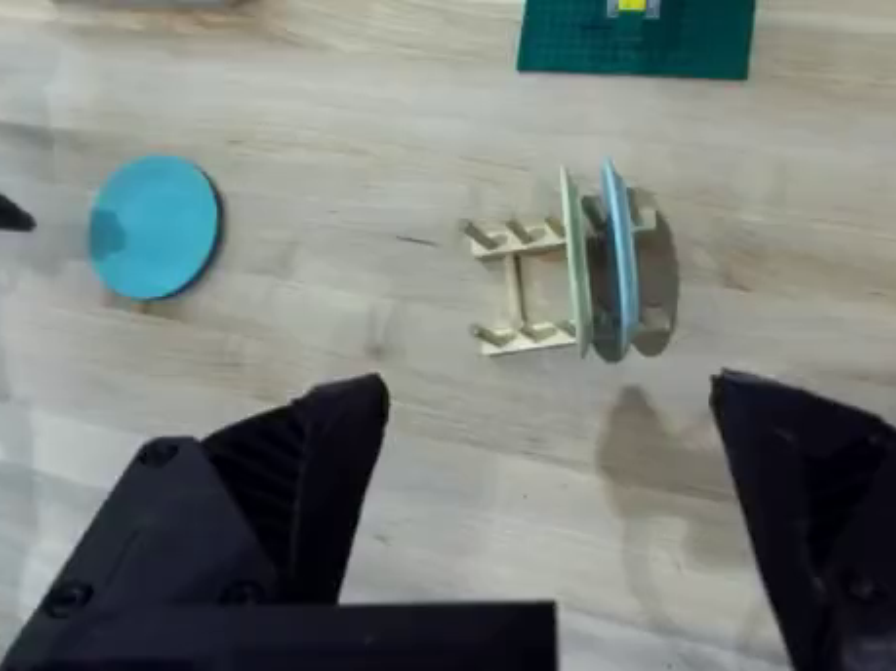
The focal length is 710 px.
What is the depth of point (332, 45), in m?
0.546
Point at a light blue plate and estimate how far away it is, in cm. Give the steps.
Position in the image: (157, 207)
Opposite edges: (154, 157), (154, 297)
Size in the image = 297 - 157 = 140 px
Real size ≈ 11.3 cm
Depth = focal length * real size / size in the image = 710 * 11.3 / 140 = 57.3 cm
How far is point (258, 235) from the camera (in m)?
0.542
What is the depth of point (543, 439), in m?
0.480
